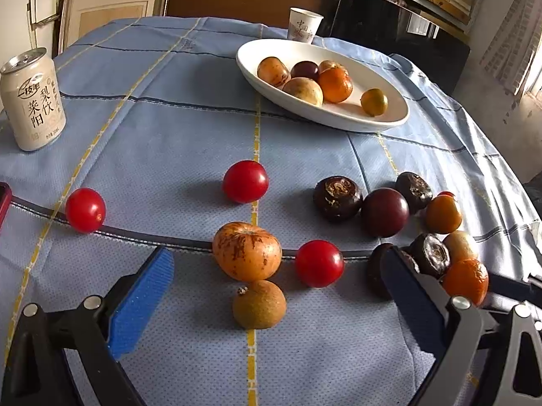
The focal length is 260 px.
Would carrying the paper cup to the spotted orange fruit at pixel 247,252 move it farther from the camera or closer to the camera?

Closer.

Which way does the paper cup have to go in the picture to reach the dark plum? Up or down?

Down.

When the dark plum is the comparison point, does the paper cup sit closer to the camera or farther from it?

Farther.

